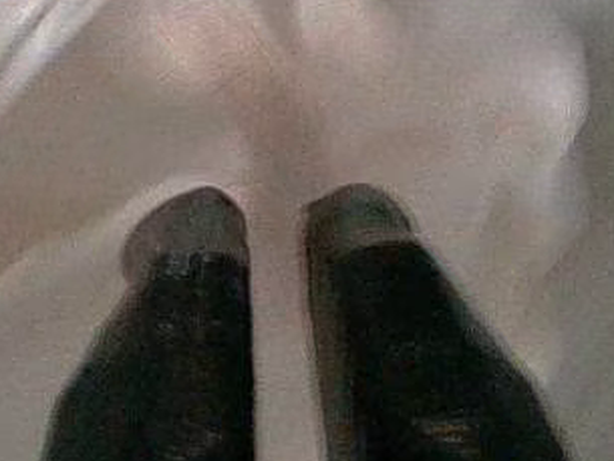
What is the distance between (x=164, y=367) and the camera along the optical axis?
0.207 ft

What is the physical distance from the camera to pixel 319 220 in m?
0.09

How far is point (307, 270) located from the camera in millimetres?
84

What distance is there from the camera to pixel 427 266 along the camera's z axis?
3.03 inches

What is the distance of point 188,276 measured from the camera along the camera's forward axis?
0.07 metres

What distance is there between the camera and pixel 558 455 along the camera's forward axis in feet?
0.21

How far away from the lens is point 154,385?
0.06 meters

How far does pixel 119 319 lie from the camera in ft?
0.23

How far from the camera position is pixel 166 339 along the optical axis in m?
0.07
